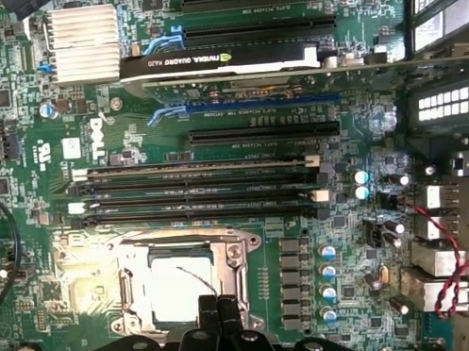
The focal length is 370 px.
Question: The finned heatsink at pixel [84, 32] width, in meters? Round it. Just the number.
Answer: 0.04

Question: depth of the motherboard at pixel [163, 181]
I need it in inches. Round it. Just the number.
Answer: 9

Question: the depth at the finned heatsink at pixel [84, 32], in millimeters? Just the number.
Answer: 229

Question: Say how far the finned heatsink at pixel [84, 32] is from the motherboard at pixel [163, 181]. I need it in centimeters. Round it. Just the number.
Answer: 10

